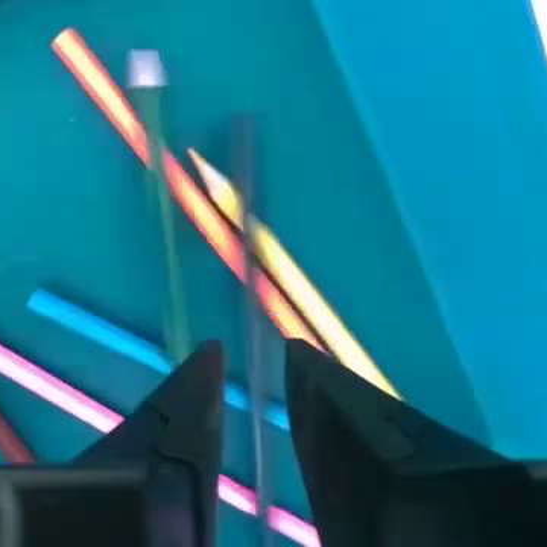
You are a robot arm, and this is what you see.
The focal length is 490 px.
What vertical offset, in the gripper frame, lies between the thin grey pencil at pixel (248, 274) and the gripper's approach axis?
up by 0.4 cm
Suppose you drive the end effector forward by 2 cm. Would you still come up short of the thin grey pencil at pixel (248, 274)?
(1) No (2) Yes
2
